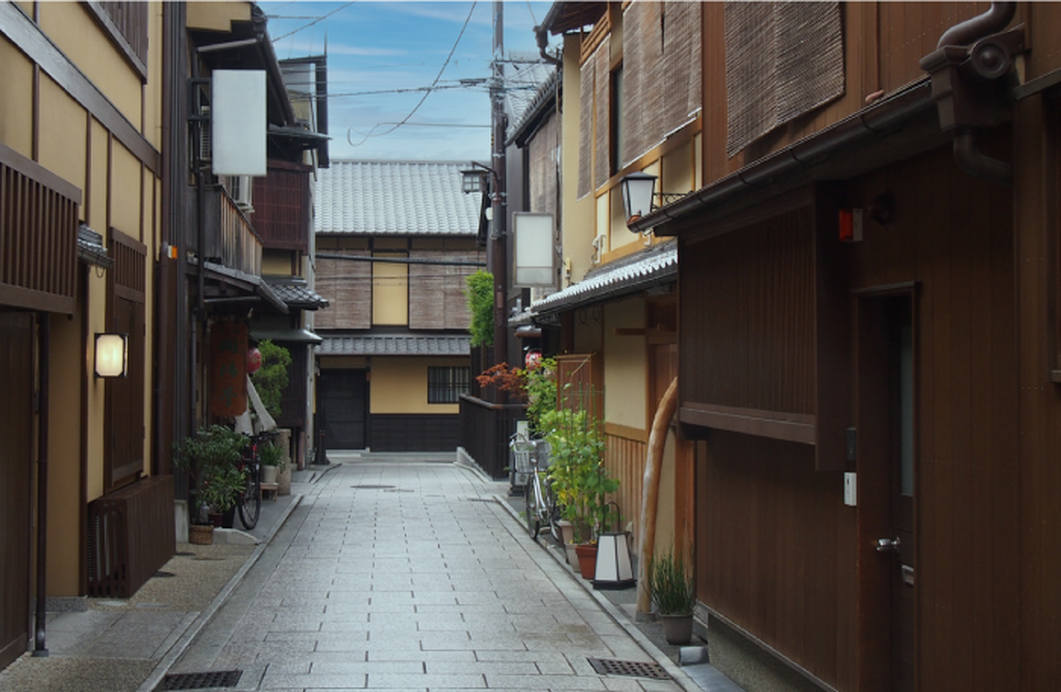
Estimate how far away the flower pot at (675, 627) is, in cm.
1027.3
